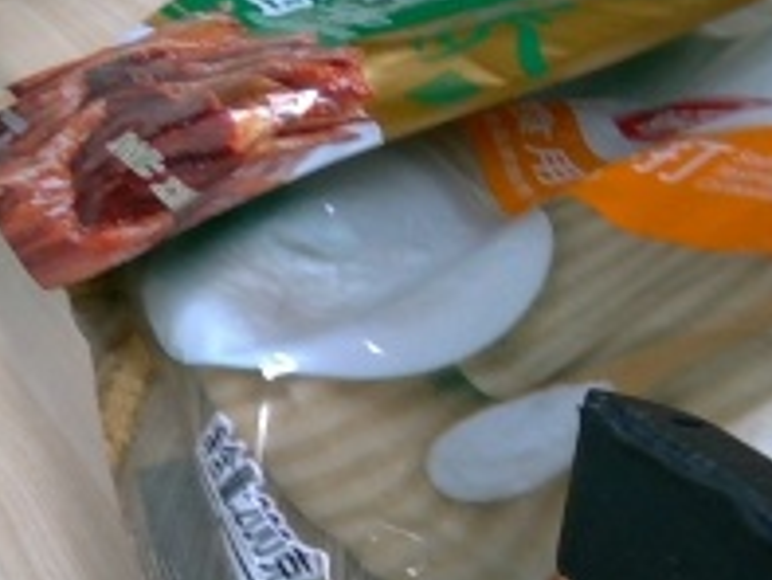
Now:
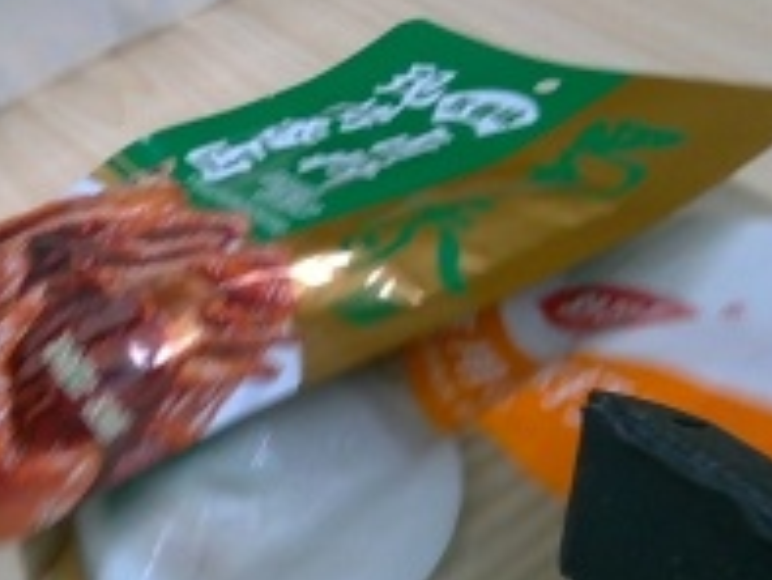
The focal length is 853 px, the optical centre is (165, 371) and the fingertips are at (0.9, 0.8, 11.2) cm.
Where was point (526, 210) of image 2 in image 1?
[610, 8]
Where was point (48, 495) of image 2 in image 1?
[119, 251]
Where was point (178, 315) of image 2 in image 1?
[246, 107]
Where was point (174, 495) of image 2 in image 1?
[250, 251]
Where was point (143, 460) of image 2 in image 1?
[220, 207]
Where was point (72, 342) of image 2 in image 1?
[136, 137]
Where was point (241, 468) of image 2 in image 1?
[317, 236]
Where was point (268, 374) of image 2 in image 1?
[348, 138]
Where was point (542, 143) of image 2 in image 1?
out of view
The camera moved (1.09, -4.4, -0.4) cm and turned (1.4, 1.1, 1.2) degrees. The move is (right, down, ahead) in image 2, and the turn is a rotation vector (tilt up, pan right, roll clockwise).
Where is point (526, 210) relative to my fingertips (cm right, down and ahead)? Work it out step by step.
Same point in image 1: (610, 8)
Lens distortion: small
Corrected for the turn = (610, 8) rotated by (-1.4, -1.1, -1.2) degrees = (578, 27)
Shift in y = 27 - 210 = -183 px
Pixels from centre = 27 - 371 = -344 px
Depth = (focal length * move down - pixels from centre * move ahead) / shift = (853 * (-4.4) - (-344) * (-0.4)) / (-183) = (-3753.2 - 137.6) / (-183) = -3890.8 / (-183) = 21.3 cm
Right of the camera = (x - centre x) * depth / focal length = (526 - 165) * 21.3 / 853 = 9.0 cm
Down from the camera = (y - centre y) * depth / focal length = (210 - 371) * 21.3 / 853 = -4.0 cm
From the fingertips = (right, down, depth) - fingertips = (9.0, -4.0, 21.3) - (0.9, 0.8, 11.2) = (8.1, -4.8, 10.1) cm
Would closing now pinch that exact spot? no
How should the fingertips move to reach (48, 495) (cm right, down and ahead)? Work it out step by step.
Same point in image 1: (119, 251)
Lens distortion: small
Corrected for the turn = (119, 251) rotated by (-1.4, -1.1, -1.2) degrees = (100, 273)
Shift in y = 273 - 495 = -222 px
Pixels from centre = 273 - 371 = -98 px
Depth = (focal length * move down - pixels from centre * move ahead) / shift = (853 * (-4.4) - (-98) * (-0.4)) / (-222) = (-3753.2 - 39.2) / (-222) = -3792.4 / (-222) = 17.1 cm
Right of the camera = (x - centre x) * depth / focal length = (48 - 165) * 17.1 / 853 = -2.3 cm
Down from the camera = (y - centre y) * depth / focal length = (495 - 371) * 17.1 / 853 = 2.5 cm
From the fingertips = (right, down, depth) - fingertips = (-2.3, 2.5, 17.1) - (0.9, 0.8, 11.2) = (-3.2, 1.7, 5.9) cm
Would closing now pinch that exact spot? no
